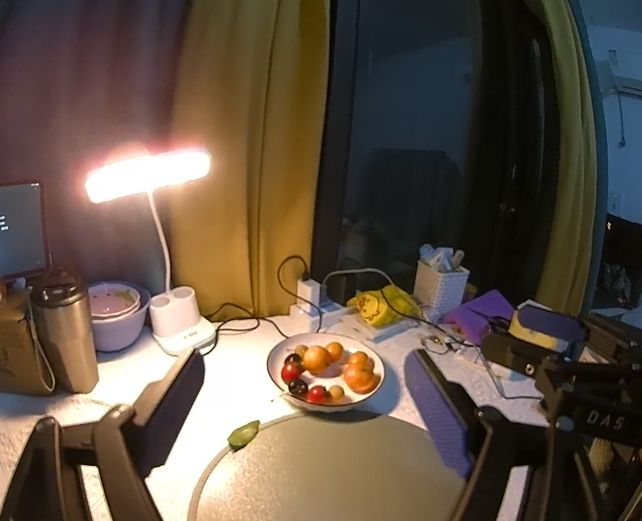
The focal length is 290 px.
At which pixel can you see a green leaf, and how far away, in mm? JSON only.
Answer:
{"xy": [243, 435], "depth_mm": 296}

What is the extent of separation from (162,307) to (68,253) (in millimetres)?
228

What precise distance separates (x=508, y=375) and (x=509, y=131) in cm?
92.5

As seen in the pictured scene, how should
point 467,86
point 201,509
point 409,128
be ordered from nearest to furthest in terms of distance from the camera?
1. point 201,509
2. point 409,128
3. point 467,86

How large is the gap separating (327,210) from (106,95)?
50.5cm

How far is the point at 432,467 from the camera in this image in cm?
26.3

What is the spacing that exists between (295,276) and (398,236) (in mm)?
357

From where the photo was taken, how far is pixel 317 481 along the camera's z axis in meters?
0.246

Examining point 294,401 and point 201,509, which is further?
point 294,401

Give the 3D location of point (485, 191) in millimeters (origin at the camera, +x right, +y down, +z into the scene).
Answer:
(628, -271, 972)

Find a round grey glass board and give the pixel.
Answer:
(328, 498)

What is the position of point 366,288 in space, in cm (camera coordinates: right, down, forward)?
(10.1, 6.1, 64.3)

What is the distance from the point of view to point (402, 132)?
2.262ft

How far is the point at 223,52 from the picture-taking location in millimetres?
343

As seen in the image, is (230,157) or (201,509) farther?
(230,157)

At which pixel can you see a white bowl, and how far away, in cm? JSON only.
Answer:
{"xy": [277, 355], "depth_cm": 43.6}

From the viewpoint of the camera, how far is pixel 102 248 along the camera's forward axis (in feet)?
1.425

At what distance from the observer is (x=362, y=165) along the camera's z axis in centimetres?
65.5

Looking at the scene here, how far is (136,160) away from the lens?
10.13 inches

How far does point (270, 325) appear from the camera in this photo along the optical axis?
56.5cm
